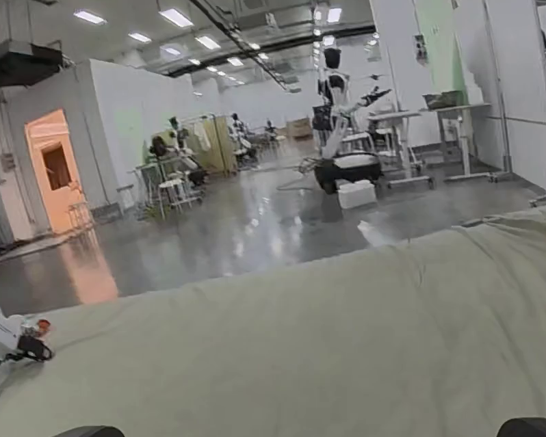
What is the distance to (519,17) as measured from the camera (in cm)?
210.6

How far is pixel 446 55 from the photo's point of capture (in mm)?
3354

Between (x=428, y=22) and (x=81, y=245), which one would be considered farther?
(x=81, y=245)

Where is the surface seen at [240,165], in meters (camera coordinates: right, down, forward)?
(-0.598, -0.958, 7.039)

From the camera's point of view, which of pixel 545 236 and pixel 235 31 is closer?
pixel 545 236

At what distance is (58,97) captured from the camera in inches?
254.00

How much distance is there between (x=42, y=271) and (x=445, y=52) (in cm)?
513.5

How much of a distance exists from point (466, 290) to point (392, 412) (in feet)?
1.061

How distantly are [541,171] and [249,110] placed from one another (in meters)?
5.496

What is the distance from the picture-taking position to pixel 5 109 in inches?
254.26

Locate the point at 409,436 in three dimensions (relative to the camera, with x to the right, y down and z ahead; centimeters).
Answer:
(14.8, 24.4, 37.0)

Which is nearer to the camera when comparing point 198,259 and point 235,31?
point 198,259

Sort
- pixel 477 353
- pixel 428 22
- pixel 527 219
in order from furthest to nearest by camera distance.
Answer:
pixel 428 22 > pixel 527 219 > pixel 477 353

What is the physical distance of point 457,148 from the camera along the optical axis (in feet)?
14.803

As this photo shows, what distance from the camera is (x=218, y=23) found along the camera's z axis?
22.845 feet

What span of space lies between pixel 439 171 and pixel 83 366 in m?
3.903

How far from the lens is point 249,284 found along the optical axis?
940mm

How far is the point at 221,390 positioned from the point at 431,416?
0.311 m

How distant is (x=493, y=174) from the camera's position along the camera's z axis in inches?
122.50

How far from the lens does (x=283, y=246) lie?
286.4cm

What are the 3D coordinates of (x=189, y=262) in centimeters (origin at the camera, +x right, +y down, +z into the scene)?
(-68.0, 35.4, 311.3)

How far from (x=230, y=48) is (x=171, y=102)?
152.8cm

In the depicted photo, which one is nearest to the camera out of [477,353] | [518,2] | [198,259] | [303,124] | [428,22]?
[477,353]
